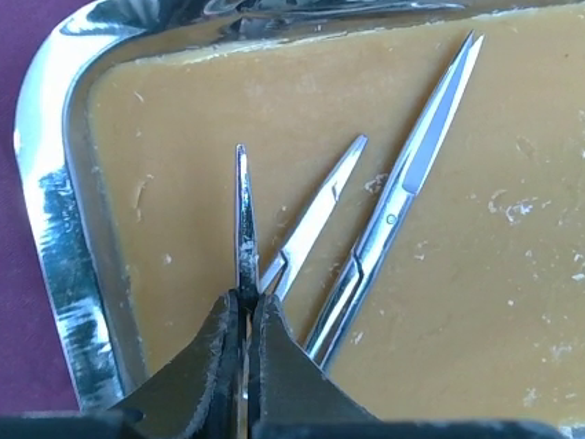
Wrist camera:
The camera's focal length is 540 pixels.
Is the spot at (266, 306) more in the foreground than the spot at (223, 227)? -> Yes.
Farther one, the spot at (563, 253) or the spot at (196, 417)? -> The spot at (563, 253).
How far is the spot at (196, 417) away from the spot at (266, 306)? -> ~6.1 centimeters.
What's the camera depth reading for the spot at (479, 329)? -> ~18.5 centimeters.
What's the distance from my viewpoint to the spot at (198, 130)? -> ~15.1 centimeters.
i need the depth for the spot at (28, 288) -> ~15.3 centimeters.
